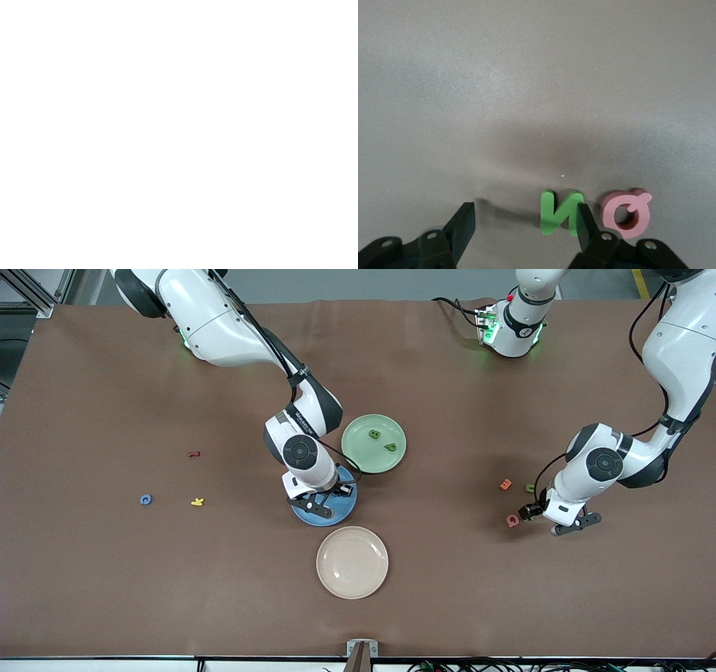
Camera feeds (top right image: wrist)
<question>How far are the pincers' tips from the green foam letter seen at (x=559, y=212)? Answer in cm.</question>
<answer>2.9 cm</answer>
